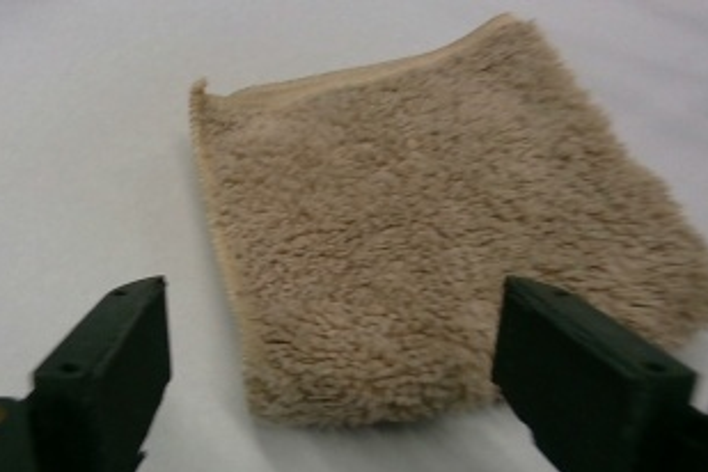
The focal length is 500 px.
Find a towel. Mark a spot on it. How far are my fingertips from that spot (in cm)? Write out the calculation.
Where the fingertips would meet: at (327, 303), depth: about 11.2 cm
Towel: at (425, 175), depth: about 15.6 cm
Forward = object depth - fingertip depth = 15.6 - 11.2 = 4.4 cm
Right of the fingertips: about 3.4 cm
Down from the fingertips: about -3.8 cm
Distance = sqrt(forward^2 + right^2 + down^2) = sqrt(4.4^2 + 3.4^2 + (-3.8)^2) = 6.7 cm
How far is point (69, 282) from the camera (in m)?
0.167
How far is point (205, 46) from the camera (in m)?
0.230
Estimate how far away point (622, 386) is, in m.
0.066
